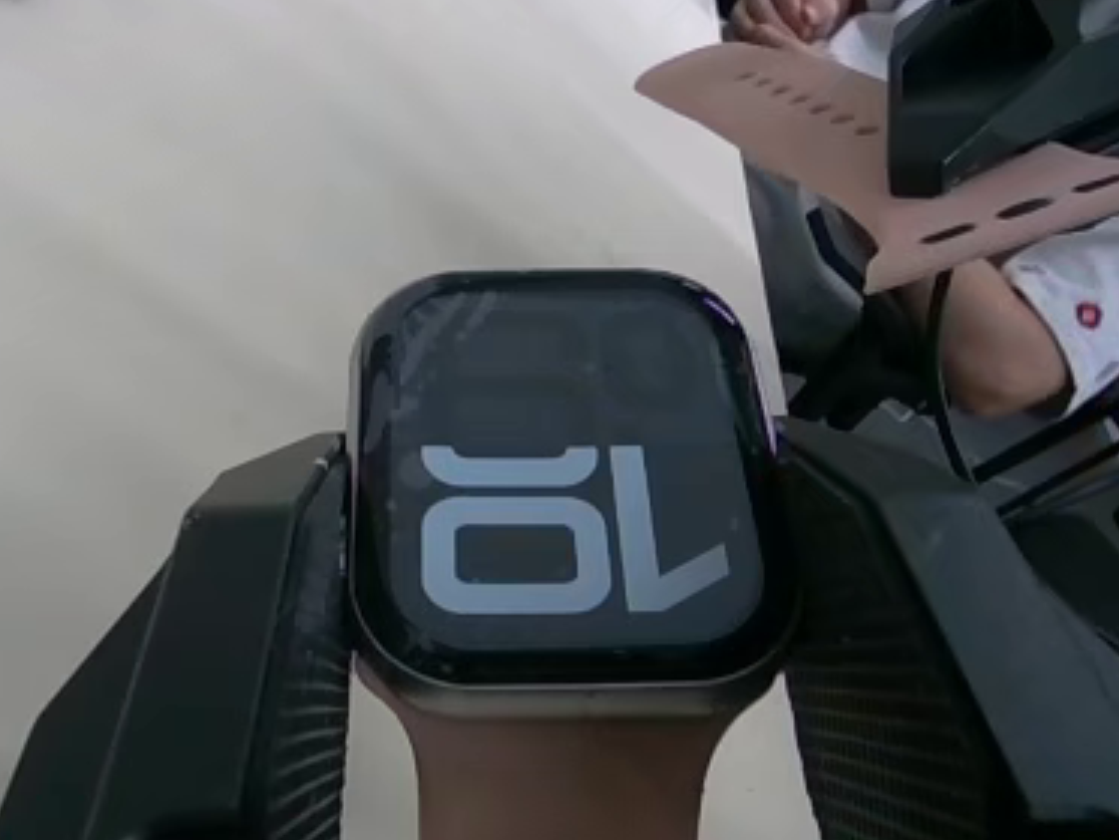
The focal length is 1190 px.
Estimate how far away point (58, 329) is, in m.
0.191
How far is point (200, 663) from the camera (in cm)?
6.6
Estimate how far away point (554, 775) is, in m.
0.089
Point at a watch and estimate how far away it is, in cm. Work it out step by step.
Position in the image: (573, 603)
Edges: (371, 677), (774, 677)
Span in the image = 774 - 371 = 403 px
True span ≈ 2.9 cm
Distance from the camera = focal length * true span / span in the image = 1190 * 2.9 / 403 = 8.6 cm
